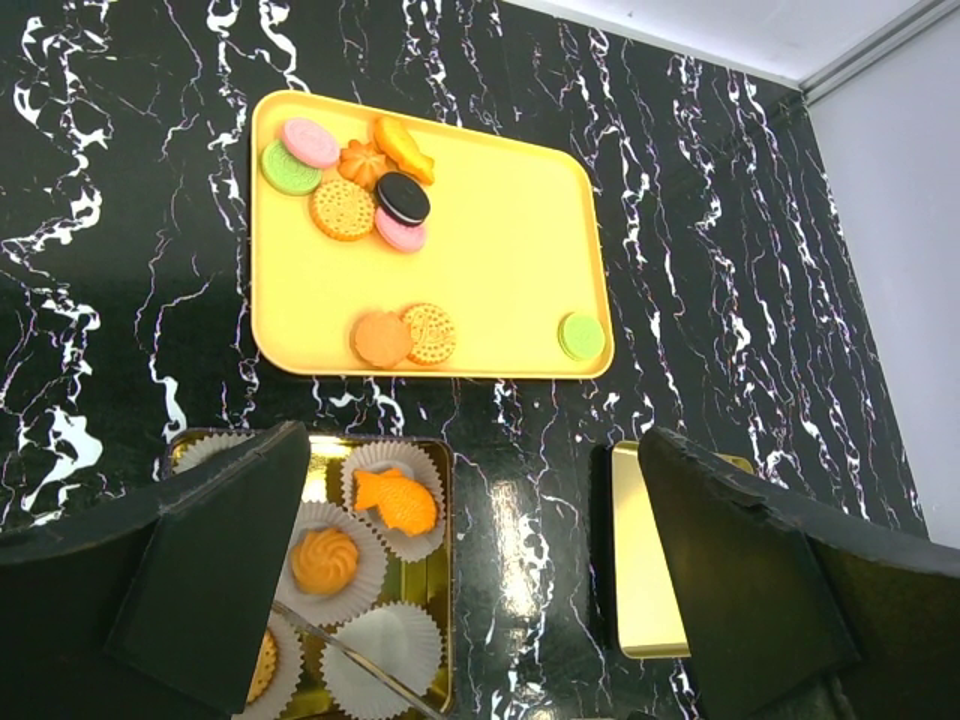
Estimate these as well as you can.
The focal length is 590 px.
Question: Were the green cookie at column 294, row 179 exchanged with an item placed at the very middle of the picture, in which direction, right or left, would the item be carried?
(A) right
(B) left
Answer: B

Question: If this photo were rotated a quarter turn anticlockwise, which part would the green cookie at column 294, row 179 end up in, bottom or top?
(A) bottom
(B) top
Answer: A

